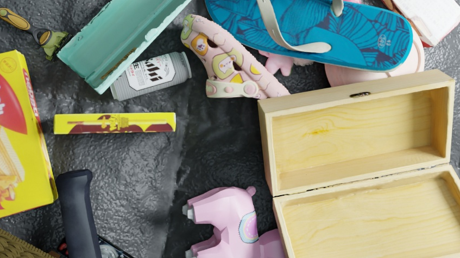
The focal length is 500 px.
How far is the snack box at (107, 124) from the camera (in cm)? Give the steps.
Edges: (53, 124), (176, 121)
Real span ~ 15.9 cm
Span in pixels = sqrt((176 - 53)**2 + (124 - 121)**2) = 123 px
Depth = focal length * real span / span in pixels = 500 * 15.9 / 123 = 64.6 cm
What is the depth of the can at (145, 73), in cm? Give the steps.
Edges: (110, 87), (189, 64)
Real span ~ 11.1 cm
Span in pixels = sqrt((189 - 110)**2 + (87 - 64)**2) = 82 px
Depth = focal length * real span / span in pixels = 500 * 11.1 / 82 = 67.7 cm
